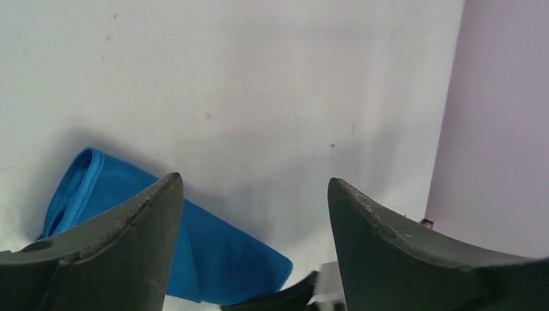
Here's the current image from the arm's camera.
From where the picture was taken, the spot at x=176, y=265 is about 11 inches away.
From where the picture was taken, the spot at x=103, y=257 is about 3 inches away.
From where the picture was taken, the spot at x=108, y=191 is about 10 inches away.
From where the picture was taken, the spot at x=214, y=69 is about 12 inches away.
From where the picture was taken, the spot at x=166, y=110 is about 11 inches away.
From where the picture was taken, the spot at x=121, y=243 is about 3 inches away.
